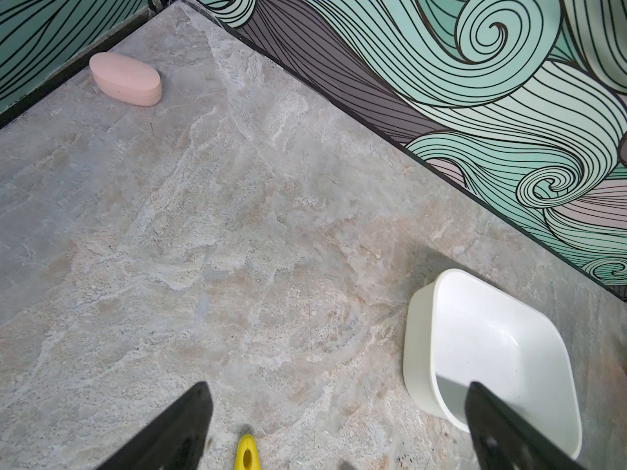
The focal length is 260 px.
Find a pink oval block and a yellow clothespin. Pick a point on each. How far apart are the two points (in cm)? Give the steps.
Pink oval block: at (126, 79), depth ≈ 27.4 cm
Yellow clothespin: at (246, 447), depth ≈ 22.1 cm
Difference in the image plane ≈ 35.2 cm
Depth difference = 27.4 - 22.1 = 5.3 cm
Total distance = √(difference in the image plane² + depth difference²) = √(35.2² + 5.3²) = 35.6 cm
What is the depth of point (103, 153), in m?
0.263
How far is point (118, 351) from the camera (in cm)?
21.6
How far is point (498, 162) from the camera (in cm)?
50.5
